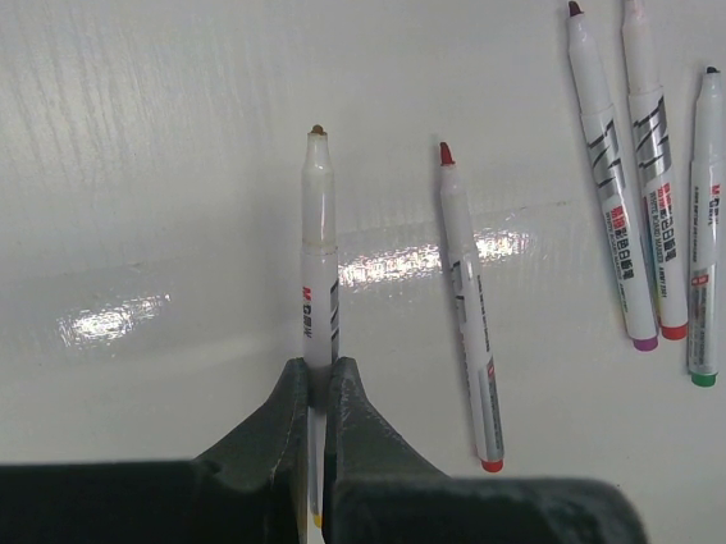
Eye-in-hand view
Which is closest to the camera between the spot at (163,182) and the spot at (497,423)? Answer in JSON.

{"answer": "spot at (163,182)"}

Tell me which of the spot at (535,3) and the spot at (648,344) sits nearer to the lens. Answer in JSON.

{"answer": "spot at (535,3)"}

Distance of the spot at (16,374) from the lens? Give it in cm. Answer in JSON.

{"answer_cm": 15.4}

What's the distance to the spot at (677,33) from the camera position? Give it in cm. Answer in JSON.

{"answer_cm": 16.1}

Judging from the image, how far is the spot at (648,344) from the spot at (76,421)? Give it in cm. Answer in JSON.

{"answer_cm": 21.3}

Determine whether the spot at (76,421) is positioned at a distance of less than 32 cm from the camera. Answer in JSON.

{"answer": true}

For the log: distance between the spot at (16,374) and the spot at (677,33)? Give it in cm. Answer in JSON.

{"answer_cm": 23.8}

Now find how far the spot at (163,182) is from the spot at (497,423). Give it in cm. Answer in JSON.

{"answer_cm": 14.9}

